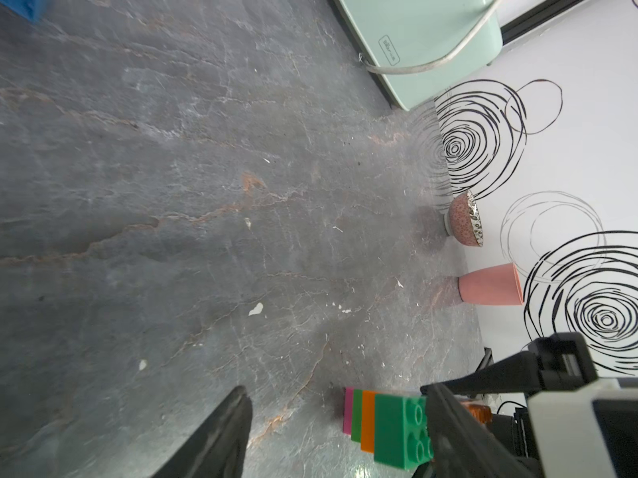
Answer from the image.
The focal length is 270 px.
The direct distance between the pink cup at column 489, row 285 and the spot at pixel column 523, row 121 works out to 16 in.
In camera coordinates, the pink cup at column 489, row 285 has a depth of 20 in.
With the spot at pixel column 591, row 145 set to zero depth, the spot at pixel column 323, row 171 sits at -11 in.
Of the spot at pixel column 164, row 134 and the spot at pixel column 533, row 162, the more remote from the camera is the spot at pixel column 533, row 162.
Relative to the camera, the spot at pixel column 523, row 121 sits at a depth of 25 in.
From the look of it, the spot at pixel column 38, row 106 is 5 in from the camera.
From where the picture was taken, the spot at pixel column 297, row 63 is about 10 in away.
